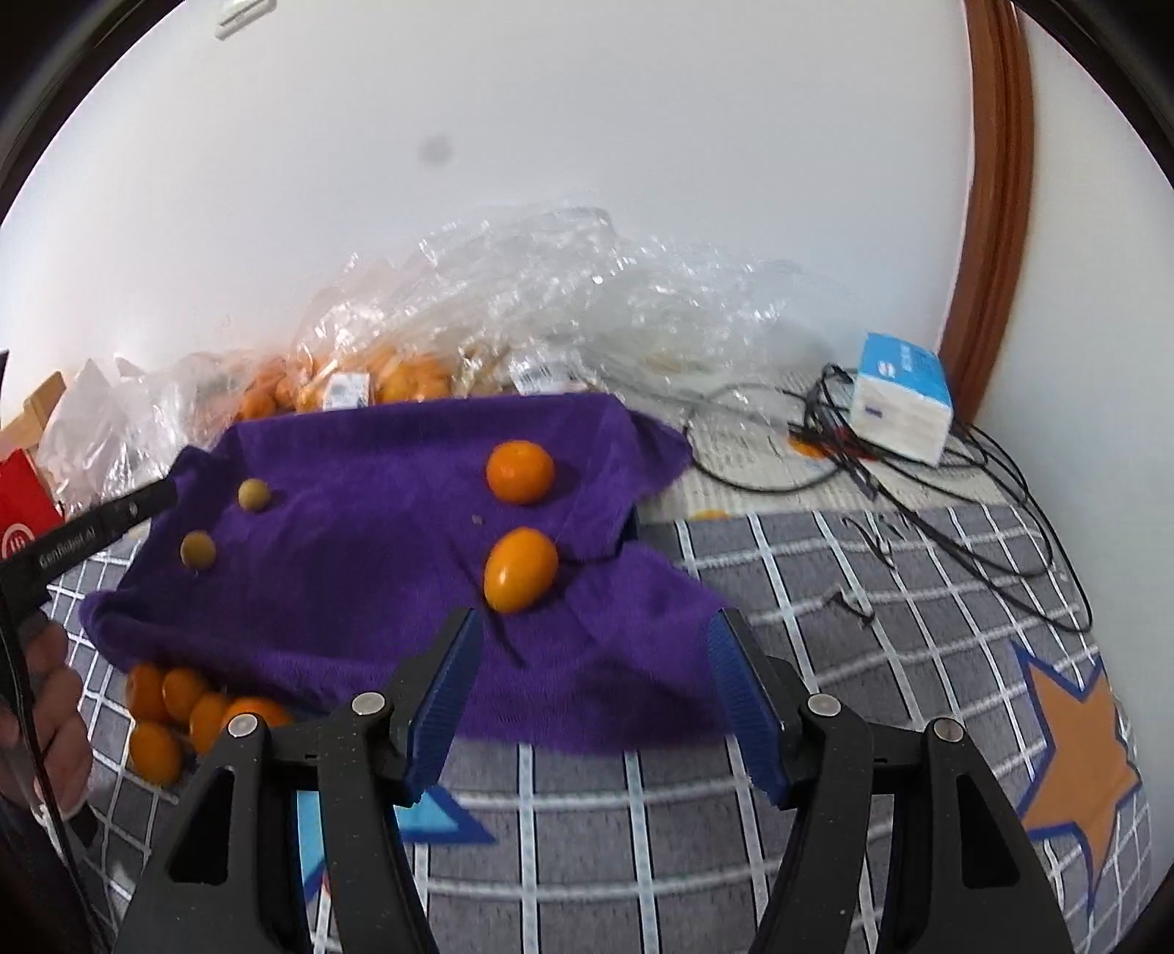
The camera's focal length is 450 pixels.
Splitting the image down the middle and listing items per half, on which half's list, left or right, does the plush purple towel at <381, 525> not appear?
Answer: right
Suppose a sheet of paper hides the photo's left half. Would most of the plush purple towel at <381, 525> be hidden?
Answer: yes
